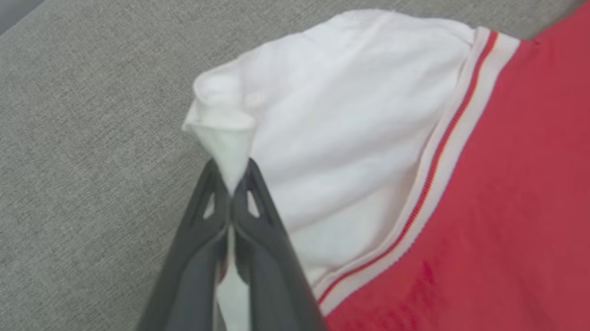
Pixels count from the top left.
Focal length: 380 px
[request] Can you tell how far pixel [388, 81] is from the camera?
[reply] Roughly 162 mm.
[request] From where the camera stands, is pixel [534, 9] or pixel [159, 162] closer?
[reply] That's pixel [159, 162].
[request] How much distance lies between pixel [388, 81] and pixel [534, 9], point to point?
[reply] My estimate is 88 mm.
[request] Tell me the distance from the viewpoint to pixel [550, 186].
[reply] 175 mm from the camera.
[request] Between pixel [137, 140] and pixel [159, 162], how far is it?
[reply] It's about 15 mm.
